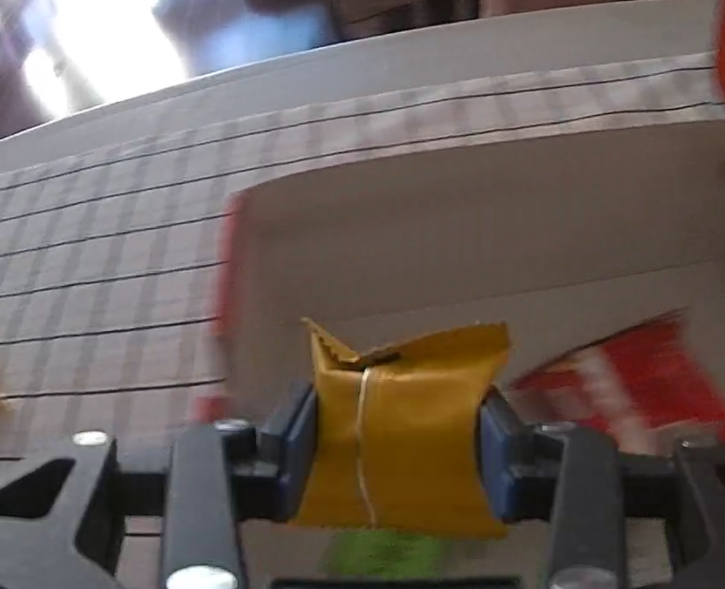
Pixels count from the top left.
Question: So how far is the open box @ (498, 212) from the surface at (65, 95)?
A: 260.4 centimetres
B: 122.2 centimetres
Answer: A

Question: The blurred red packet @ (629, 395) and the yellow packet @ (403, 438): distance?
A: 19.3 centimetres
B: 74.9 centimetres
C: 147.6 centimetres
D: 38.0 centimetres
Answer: A

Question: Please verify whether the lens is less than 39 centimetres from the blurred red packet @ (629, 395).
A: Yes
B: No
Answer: A

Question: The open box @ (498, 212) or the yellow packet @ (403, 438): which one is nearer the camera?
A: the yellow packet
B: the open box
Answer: A

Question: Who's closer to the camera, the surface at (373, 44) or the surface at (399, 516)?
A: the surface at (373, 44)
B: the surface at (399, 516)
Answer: B

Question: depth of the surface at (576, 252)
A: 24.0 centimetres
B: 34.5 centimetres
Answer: B

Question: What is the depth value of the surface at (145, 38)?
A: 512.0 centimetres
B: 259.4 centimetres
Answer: B

